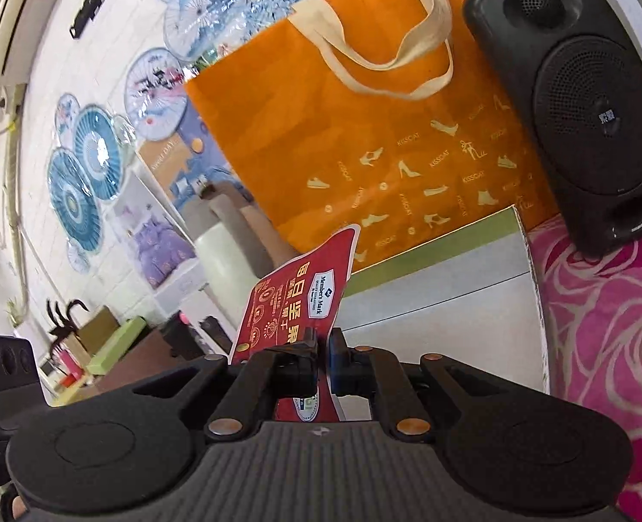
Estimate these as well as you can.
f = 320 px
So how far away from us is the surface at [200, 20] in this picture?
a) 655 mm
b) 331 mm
b

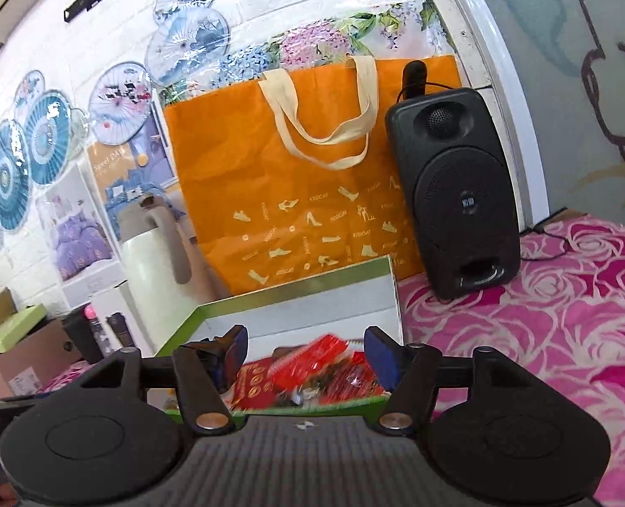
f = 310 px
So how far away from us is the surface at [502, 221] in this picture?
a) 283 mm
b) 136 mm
a

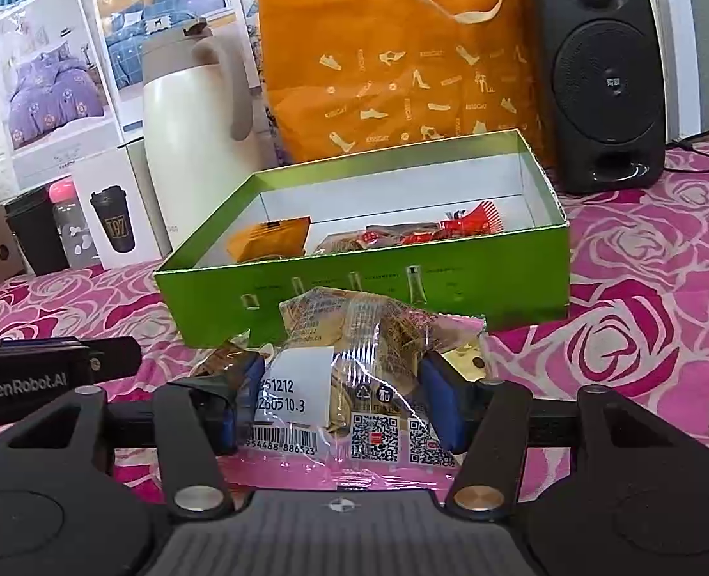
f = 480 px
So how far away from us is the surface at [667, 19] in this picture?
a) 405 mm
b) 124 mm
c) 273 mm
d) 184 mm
a

